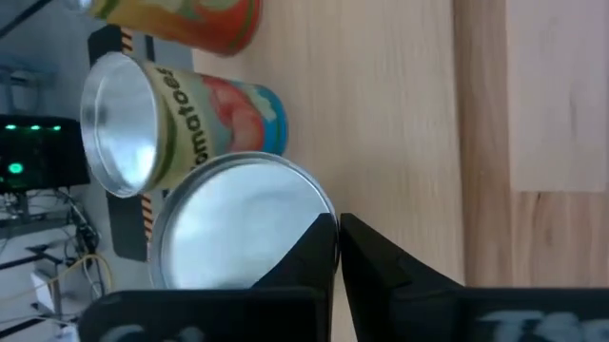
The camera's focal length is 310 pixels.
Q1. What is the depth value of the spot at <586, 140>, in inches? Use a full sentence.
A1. The spot at <586, 140> lies at roughly 6.7 in from the camera.

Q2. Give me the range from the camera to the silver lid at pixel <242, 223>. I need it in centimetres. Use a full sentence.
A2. The camera sees the silver lid at pixel <242, 223> at a depth of 12.6 cm.

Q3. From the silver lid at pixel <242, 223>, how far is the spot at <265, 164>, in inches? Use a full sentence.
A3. Measured in 3D, the distance from the silver lid at pixel <242, 223> to the spot at <265, 164> is 1.0 in.

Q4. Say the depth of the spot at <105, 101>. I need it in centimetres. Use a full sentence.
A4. In camera coordinates, the spot at <105, 101> has a depth of 15.6 cm.

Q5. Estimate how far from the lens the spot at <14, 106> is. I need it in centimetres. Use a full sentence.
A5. The camera sees the spot at <14, 106> at a depth of 222.0 cm.

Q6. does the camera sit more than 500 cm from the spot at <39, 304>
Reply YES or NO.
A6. NO

